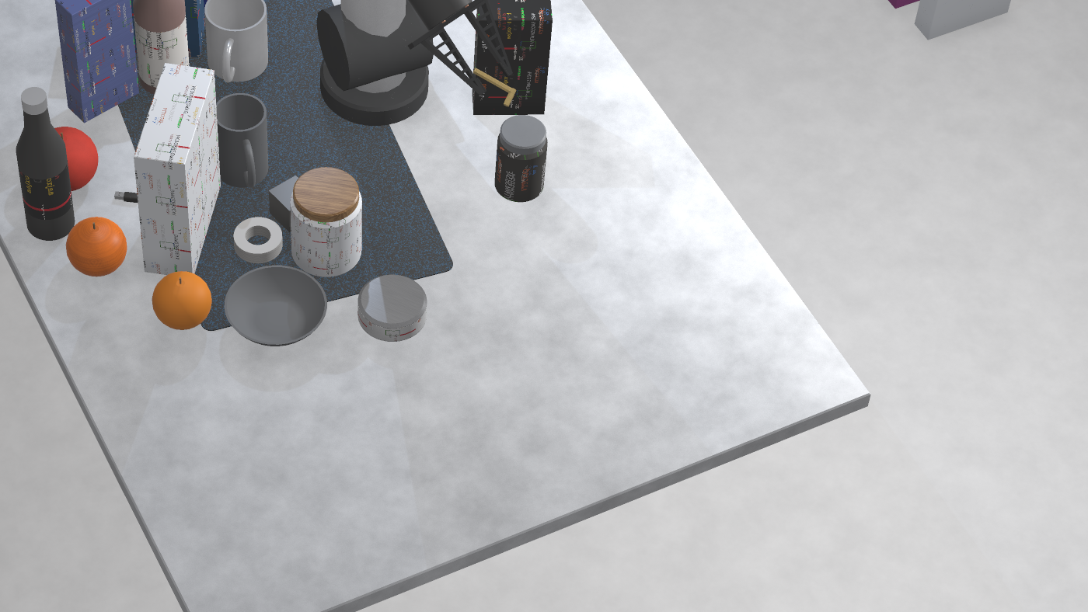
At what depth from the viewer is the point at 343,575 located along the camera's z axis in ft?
9.567

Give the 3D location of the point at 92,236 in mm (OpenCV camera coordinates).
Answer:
(-553, -85, 3123)

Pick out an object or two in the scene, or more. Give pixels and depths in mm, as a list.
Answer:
- box (523,55): 3301 mm
- bowl (275,305): 3151 mm

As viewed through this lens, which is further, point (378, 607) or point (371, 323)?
point (378, 607)

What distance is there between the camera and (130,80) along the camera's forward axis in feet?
10.950

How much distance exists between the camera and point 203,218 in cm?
318.3

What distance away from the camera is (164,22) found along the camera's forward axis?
10.709 ft

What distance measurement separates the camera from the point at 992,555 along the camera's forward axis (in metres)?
4.085

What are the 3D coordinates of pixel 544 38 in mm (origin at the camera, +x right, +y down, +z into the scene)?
(1, -344, 3279)

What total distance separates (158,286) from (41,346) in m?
1.202

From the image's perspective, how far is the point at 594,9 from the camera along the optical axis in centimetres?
481.6

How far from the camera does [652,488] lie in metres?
3.038

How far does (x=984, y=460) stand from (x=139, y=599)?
1.390m

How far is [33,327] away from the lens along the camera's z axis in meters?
4.258

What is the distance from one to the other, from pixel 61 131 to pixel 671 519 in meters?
1.320

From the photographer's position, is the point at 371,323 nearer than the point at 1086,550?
Yes

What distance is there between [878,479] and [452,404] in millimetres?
1281
